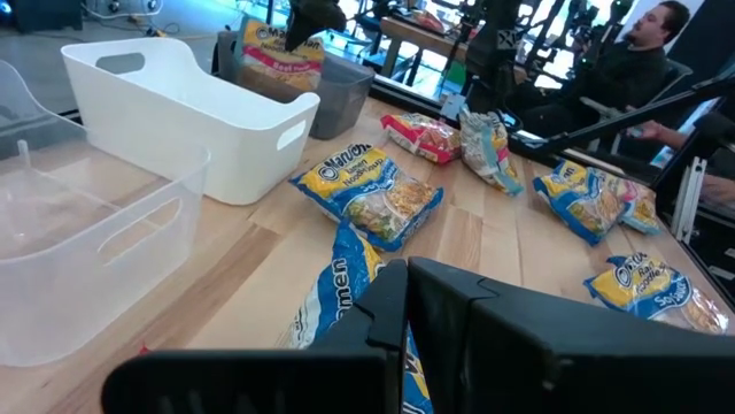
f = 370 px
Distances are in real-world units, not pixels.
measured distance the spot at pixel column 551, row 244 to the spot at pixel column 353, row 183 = 27 cm
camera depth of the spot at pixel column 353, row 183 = 37 cm
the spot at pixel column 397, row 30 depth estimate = 198 cm
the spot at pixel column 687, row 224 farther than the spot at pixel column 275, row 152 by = 28 cm
